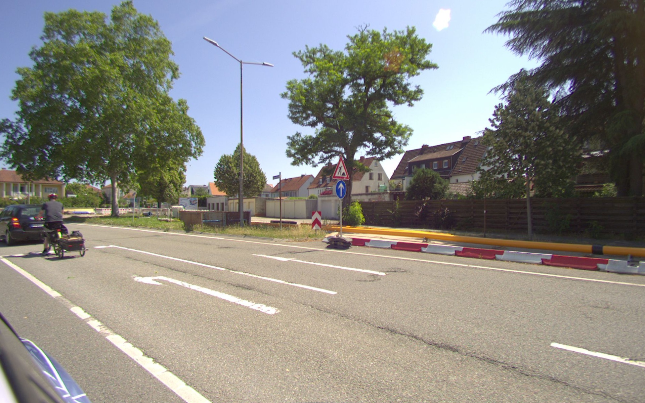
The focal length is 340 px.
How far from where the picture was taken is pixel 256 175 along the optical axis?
120 ft

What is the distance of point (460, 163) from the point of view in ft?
159

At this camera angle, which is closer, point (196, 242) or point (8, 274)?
point (8, 274)

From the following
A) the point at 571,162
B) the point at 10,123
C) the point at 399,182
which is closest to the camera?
the point at 571,162

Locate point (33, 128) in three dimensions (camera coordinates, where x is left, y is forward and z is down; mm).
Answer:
(26304, 31044, -6521)

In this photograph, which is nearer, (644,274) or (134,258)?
(644,274)

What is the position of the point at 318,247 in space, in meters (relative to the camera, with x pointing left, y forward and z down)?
(-0.05, 11.58, 1.57)

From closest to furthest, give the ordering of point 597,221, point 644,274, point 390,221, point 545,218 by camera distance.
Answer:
point 644,274 → point 597,221 → point 545,218 → point 390,221

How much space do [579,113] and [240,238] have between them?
19386mm

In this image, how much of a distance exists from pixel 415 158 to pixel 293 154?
37.4 meters

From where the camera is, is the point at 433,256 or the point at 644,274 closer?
the point at 644,274

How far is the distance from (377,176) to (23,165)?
53865mm

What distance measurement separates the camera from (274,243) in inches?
507

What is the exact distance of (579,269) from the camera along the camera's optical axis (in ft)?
24.0

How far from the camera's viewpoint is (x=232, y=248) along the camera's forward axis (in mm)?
11637

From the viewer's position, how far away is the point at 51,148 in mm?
32475

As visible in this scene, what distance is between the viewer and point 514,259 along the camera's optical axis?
8.19 metres

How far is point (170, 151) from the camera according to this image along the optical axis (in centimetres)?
3785

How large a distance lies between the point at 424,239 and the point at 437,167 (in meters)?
42.5

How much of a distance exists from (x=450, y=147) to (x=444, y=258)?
47.8 metres

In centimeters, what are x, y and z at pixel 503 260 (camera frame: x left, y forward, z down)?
(-460, 830, 146)

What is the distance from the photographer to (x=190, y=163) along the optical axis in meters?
36.3

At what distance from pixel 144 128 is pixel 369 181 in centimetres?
4310
